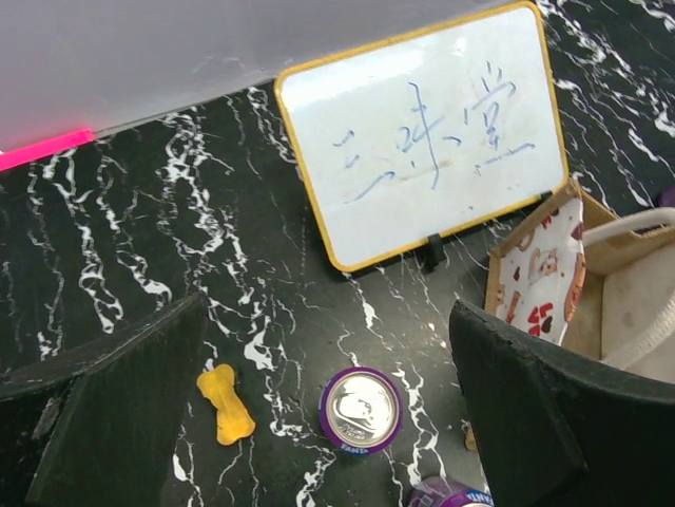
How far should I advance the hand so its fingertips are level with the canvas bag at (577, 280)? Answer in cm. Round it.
Around 10 cm to go.
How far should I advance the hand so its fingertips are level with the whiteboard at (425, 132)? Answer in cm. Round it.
Around 30 cm to go.
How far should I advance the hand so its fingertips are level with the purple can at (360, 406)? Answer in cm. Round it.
Around 3 cm to go.
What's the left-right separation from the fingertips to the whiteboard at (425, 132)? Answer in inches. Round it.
4 in to the right.
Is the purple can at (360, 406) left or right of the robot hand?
Hmm, right.
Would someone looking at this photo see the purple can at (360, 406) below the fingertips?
Yes.
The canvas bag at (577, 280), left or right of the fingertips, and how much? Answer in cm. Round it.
Probably 19 cm to the right.
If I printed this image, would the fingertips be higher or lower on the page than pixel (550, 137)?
In the image, the fingertips appear lower than pixel (550, 137).
